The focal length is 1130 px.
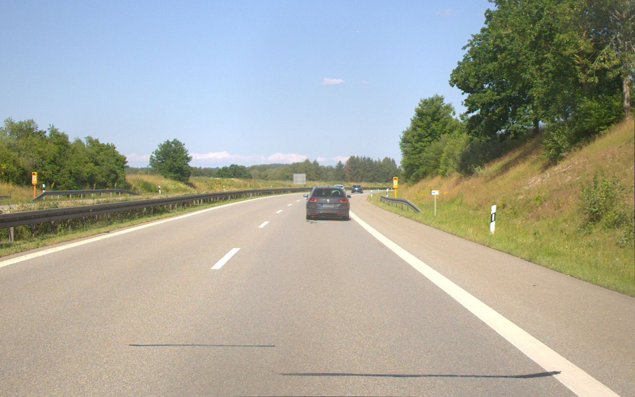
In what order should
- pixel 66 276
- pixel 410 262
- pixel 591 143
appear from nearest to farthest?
pixel 66 276 → pixel 410 262 → pixel 591 143

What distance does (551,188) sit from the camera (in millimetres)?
49178

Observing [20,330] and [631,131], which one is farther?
[631,131]

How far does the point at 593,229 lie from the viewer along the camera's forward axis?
34.2 meters

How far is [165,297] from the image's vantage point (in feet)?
46.7

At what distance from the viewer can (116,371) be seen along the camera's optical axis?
28.8ft

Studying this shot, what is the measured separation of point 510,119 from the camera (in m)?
77.3

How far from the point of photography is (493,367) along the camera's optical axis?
31.1ft

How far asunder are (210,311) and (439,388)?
5055 mm

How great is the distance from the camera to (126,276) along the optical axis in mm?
17224

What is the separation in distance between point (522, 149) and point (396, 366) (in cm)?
7172

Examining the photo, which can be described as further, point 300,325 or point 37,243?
point 37,243

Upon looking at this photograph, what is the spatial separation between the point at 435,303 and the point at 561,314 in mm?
1698

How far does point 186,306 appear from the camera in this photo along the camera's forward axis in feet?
43.9

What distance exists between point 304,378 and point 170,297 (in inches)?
225

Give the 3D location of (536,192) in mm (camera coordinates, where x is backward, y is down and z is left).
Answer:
(-51155, -101, -10004)

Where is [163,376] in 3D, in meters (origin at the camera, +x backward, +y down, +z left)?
(-8.71, 1.39, 1.17)

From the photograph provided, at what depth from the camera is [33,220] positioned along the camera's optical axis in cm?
2482

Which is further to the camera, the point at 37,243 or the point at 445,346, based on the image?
the point at 37,243

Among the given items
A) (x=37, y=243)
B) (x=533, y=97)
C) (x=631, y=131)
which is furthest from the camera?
(x=533, y=97)

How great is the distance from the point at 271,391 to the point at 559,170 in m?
48.9

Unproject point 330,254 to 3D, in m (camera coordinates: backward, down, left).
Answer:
(-23.26, 1.23, -0.31)

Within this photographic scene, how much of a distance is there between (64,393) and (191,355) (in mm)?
2001
